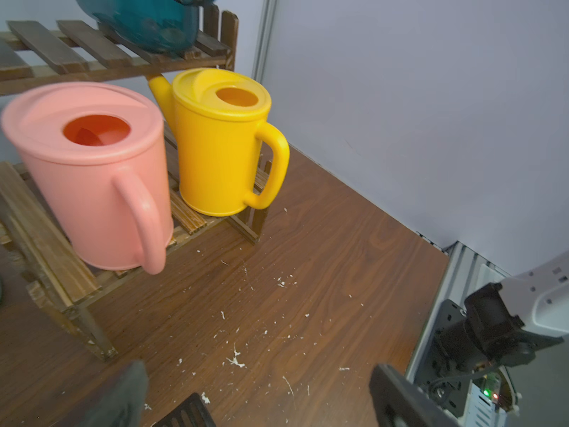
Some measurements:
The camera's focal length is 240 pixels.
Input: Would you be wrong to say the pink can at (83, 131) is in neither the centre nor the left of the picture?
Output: Yes
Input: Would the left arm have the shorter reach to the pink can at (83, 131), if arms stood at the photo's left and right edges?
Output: Yes
